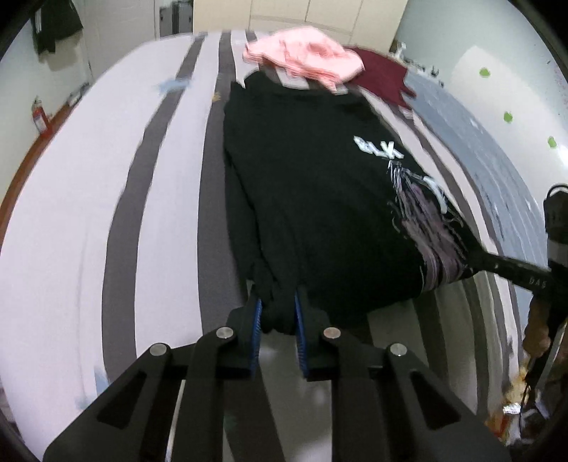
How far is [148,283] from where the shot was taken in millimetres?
175

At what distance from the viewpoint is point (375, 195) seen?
219 mm

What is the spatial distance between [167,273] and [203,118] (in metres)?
0.228

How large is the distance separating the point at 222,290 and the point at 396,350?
148mm

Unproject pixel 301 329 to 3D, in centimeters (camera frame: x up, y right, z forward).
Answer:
(-3.8, 1.0, 8.0)

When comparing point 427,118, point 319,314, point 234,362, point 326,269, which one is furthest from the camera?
point 427,118

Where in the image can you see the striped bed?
(89, 178)

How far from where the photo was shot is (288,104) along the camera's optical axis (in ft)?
0.941

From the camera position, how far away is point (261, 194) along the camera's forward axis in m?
0.196

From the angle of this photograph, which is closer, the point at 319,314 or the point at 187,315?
the point at 319,314

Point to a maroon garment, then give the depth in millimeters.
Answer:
(383, 78), 463 millimeters

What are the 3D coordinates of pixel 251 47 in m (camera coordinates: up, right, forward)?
(0.510, -0.071, 0.440)

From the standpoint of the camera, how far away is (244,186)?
8.06 inches

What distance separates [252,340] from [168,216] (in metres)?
0.172

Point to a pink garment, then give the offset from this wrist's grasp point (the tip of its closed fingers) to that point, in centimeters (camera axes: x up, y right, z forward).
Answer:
[305, 60], offset (45.8, 7.0, 28.4)

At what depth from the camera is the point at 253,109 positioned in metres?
0.273

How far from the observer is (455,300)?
19.4 centimetres

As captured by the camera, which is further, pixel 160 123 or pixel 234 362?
pixel 160 123

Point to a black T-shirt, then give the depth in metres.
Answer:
(320,195), 0.202 metres

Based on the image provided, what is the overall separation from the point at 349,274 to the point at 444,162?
388 millimetres

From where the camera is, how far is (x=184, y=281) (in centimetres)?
18.1
